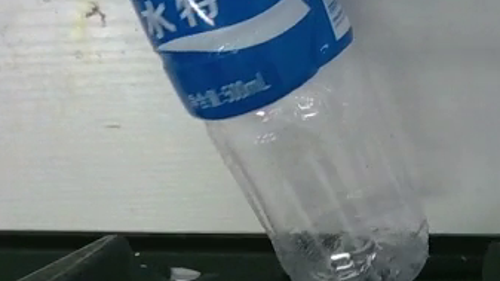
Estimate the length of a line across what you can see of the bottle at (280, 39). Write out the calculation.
True size ≈ 6.2 cm
Edge pixels: (179, 93), (342, 8)
Size in the image = √((342 − 179)² + (93 − 8)²) = 184 px
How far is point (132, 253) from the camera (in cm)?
29.6
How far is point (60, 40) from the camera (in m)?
0.243
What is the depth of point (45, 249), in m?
0.295
